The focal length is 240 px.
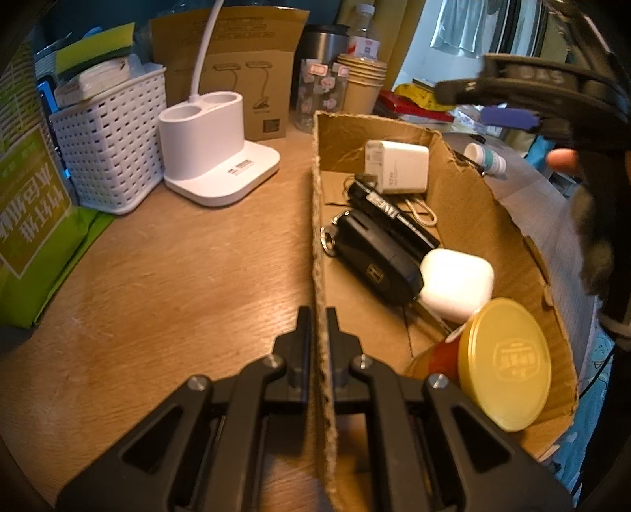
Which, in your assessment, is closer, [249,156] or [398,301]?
[398,301]

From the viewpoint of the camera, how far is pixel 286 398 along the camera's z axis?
6.7 centimetres

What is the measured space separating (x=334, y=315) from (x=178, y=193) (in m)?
0.184

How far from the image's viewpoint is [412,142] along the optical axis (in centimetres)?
20.8

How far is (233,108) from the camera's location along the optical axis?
7.39 inches

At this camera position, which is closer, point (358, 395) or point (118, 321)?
point (358, 395)

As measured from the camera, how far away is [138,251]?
0.152 m

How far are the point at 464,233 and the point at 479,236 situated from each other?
0.017m

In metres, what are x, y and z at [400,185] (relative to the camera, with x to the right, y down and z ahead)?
(0.075, -0.060, 0.194)

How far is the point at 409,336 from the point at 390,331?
0.013 m

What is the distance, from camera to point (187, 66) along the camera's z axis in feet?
0.538

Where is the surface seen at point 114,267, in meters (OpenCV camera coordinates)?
(-0.152, 0.010, 0.139)

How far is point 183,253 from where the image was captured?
157 mm

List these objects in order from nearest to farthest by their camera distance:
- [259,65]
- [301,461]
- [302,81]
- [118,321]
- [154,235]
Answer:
1. [301,461]
2. [118,321]
3. [154,235]
4. [259,65]
5. [302,81]

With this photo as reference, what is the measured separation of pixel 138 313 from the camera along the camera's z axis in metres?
0.123

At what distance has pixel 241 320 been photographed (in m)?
0.134

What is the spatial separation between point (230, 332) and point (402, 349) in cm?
10.2
